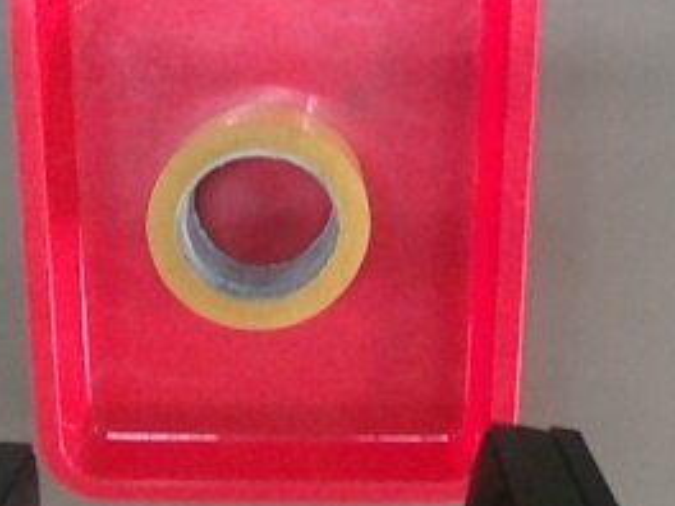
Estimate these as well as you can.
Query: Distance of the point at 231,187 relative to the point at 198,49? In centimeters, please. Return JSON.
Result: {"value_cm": 8}
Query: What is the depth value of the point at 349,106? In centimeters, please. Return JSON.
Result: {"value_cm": 53}
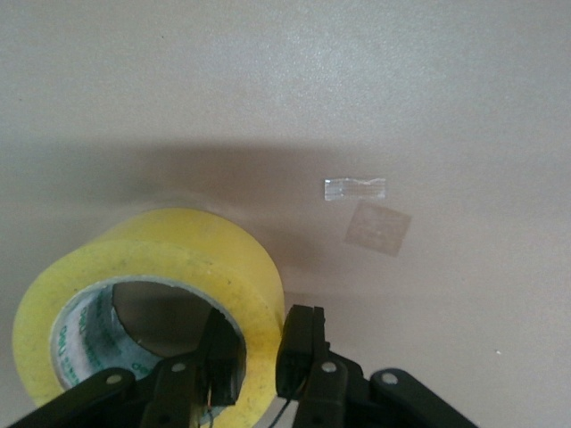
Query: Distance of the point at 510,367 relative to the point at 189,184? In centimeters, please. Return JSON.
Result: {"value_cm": 21}
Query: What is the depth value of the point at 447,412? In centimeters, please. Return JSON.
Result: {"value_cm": 9}
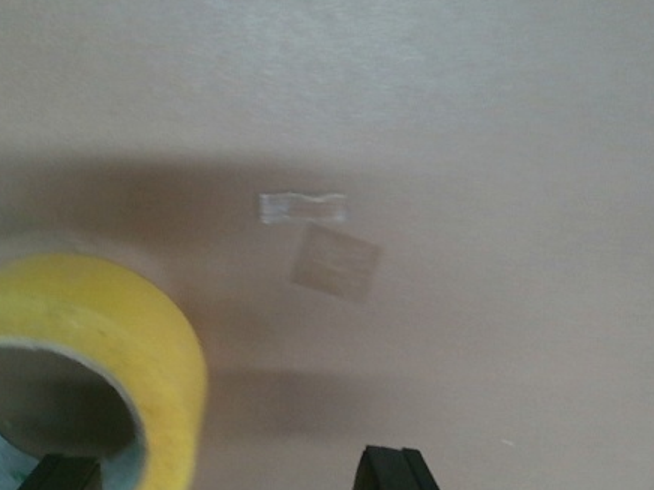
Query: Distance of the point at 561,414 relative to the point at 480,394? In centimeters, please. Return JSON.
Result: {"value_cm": 4}
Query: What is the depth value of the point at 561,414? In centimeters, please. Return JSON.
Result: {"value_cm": 25}
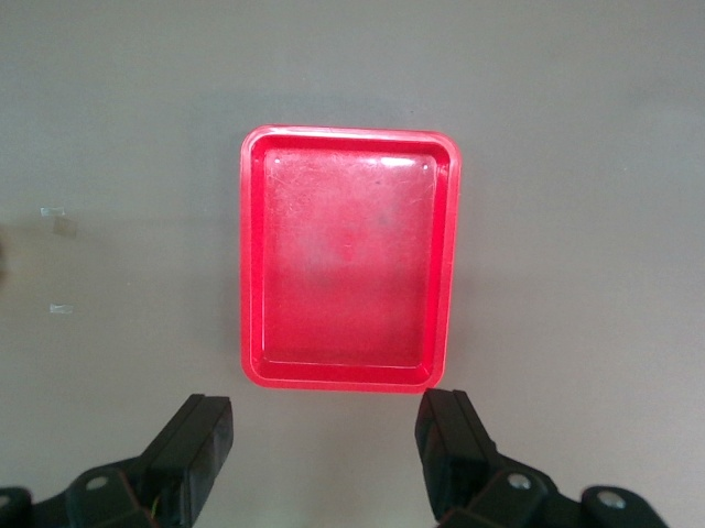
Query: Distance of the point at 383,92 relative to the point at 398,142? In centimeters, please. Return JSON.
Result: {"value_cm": 7}
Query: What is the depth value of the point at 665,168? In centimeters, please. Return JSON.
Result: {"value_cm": 54}
